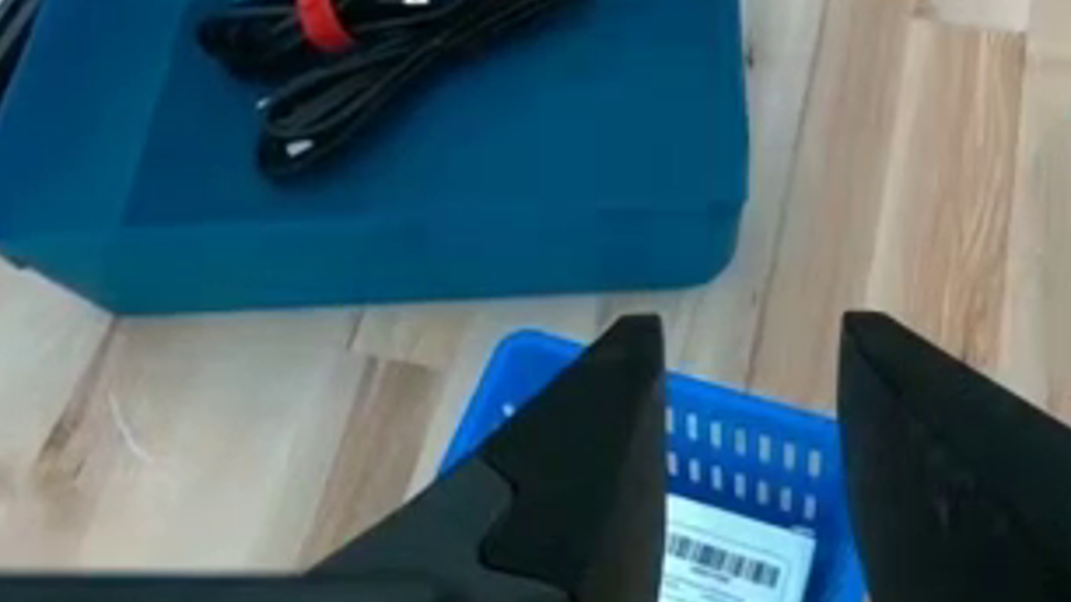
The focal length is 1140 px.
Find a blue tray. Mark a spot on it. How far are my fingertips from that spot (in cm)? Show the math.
Where the fingertips would meet: pixel (764, 368), depth ≈ 11.0 cm
Blue tray: pixel (407, 229), depth ≈ 35.3 cm
Ahead = object depth - fingertip depth = 35.3 - 11.0 = 24.3 cm
Right of the fingertips ≈ -8.8 cm
Down from the fingertips ≈ -0.1 cm
Straight-line distance = √(ahead² + right² + down²) = √(24.3² + (-8.8)² + (-0.1)²) = 25.8 cm
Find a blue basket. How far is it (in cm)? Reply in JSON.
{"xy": [747, 442], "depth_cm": 31.1}
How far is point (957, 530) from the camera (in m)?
0.077
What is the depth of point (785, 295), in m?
0.387
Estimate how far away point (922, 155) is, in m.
0.412
